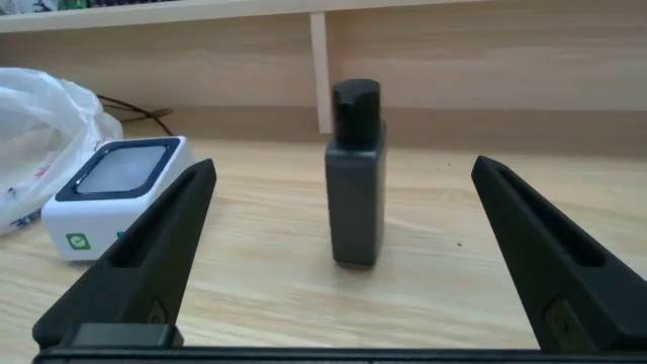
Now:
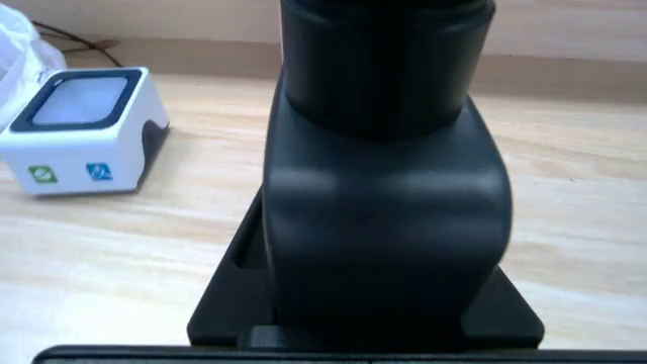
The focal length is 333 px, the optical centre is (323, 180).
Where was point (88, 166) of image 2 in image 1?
[118, 234]
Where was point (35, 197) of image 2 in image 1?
[70, 263]
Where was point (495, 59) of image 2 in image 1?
[547, 115]
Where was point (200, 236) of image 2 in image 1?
[219, 313]
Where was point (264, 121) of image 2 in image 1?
[297, 186]
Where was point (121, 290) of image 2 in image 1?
out of view
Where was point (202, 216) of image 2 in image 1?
[224, 290]
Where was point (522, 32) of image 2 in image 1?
[575, 87]
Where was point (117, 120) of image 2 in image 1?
[150, 189]
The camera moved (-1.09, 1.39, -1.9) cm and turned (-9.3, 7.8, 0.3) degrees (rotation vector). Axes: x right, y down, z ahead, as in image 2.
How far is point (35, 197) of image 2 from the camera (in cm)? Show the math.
Same point in image 1: (70, 263)
Lens distortion: small
Corrected for the turn = (70, 263) rotated by (9.3, -7.8, -0.3) degrees = (-1, 215)
Shift in x = -1 - 35 = -36 px
Pixels from centre = -1 - 323 = -324 px
Depth = (focal length * move right - pixels from centre * move ahead) / shift = (333 * (-1.09) - (-324) * (-1.9)) / (-36) = (-362.97 - 615.6) / (-36) = -978.57 / (-36) = 27.2 cm
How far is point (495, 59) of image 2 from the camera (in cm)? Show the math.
Same point in image 1: (547, 115)
Lens distortion: small
Corrected for the turn = (547, 115) rotated by (9.3, -7.8, -0.3) degrees = (494, 63)
Shift in y = 63 - 59 = 4 px, too small to triangulate
Depth by eye ~ 46.7 cm
